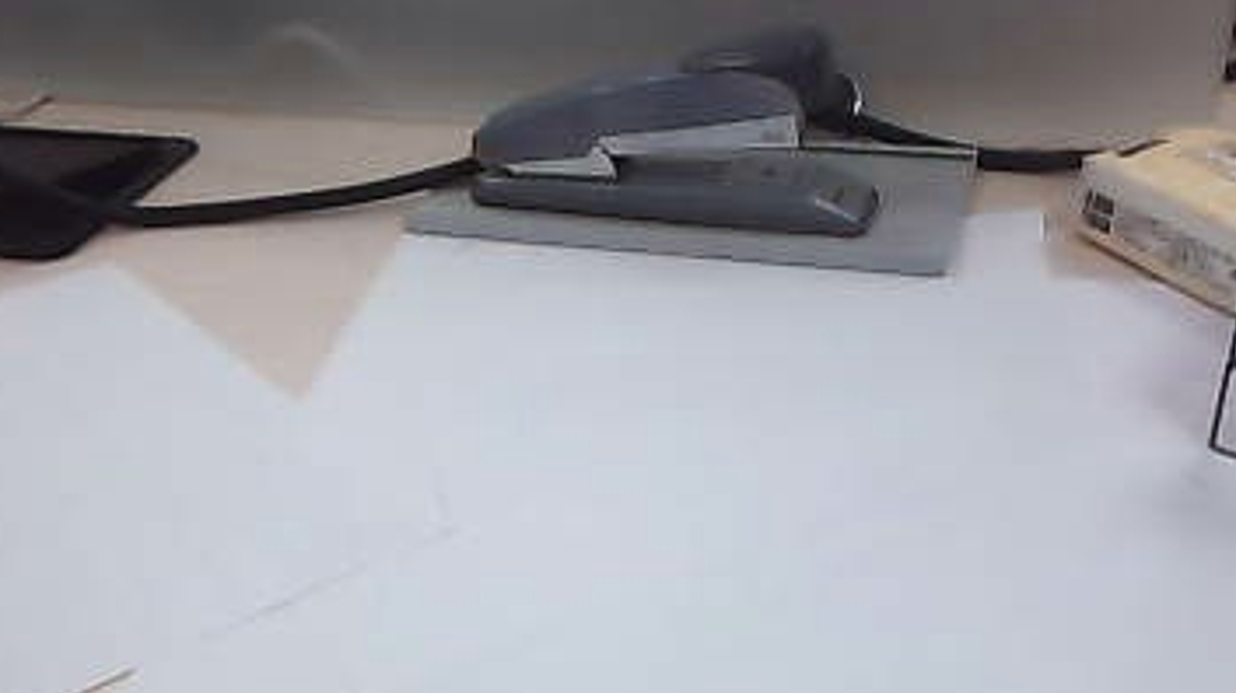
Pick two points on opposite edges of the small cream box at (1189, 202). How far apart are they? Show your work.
Real size ~ 5.1 cm
Edge pixels: (1152, 277), (1224, 133)
Size in the image = sqrt((1224 - 1152)**2 + (277 - 133)**2) = 161 px
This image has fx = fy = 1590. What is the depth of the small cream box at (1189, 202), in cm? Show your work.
Depth = focal length * real size / size in the image = 1590 * 5.1 / 161 = 50.4 cm
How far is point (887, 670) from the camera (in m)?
0.337
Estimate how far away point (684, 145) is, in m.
0.517
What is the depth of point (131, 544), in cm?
39.2
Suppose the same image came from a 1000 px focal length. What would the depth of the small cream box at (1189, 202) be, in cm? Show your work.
Depth = focal length * real size / size in the image = 1000 * 5.1 / 161 = 31.7 cm
